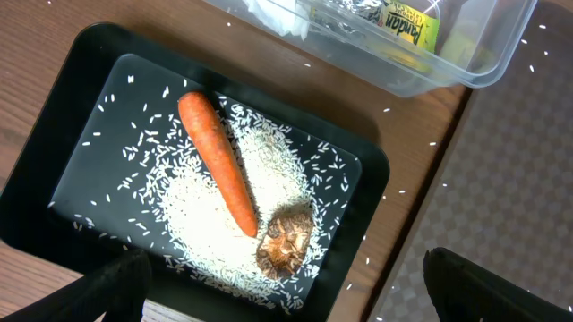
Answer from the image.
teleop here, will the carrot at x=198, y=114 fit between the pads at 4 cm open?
yes

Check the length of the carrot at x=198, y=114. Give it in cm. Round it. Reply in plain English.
My estimate is 13 cm.

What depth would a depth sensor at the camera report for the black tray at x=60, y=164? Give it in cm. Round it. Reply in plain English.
The black tray at x=60, y=164 sits about 25 cm away.

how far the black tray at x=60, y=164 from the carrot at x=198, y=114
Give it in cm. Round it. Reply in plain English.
13 cm

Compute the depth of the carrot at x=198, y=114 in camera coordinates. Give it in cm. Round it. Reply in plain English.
Around 24 cm.

